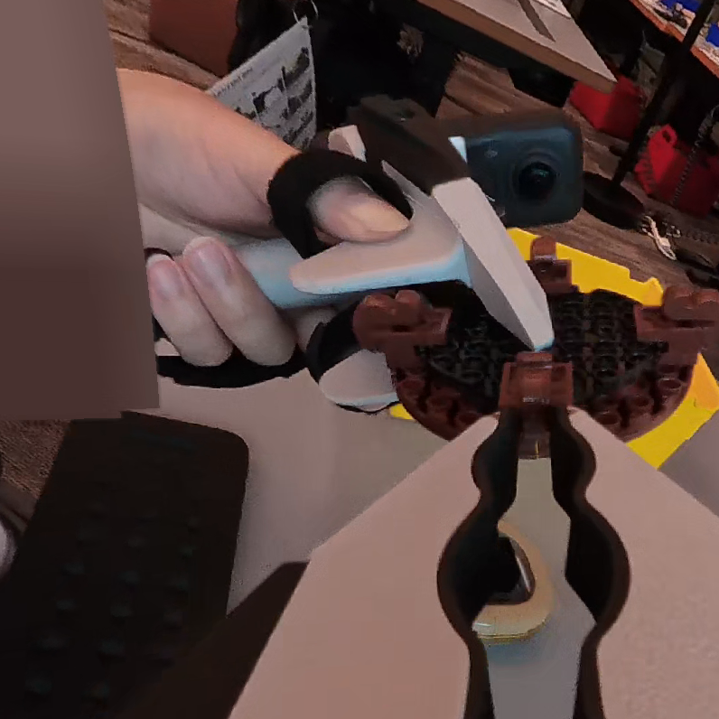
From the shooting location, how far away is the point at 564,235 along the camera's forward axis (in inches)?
119.00

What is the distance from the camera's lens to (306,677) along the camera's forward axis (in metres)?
0.078

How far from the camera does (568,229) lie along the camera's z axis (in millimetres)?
3084

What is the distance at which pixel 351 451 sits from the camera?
21.92 inches

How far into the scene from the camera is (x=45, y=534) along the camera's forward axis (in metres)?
0.412

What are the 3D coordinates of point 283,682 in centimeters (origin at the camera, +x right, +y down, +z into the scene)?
(-0.8, 3.5, 7.8)

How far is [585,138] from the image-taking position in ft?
14.204

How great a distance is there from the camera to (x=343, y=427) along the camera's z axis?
0.575 m

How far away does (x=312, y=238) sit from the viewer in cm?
23.5

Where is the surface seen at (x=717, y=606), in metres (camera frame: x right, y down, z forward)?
(0.042, 0.029, 0.076)

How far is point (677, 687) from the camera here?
67 millimetres

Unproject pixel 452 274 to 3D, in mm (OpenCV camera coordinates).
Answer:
(26, -22, 202)
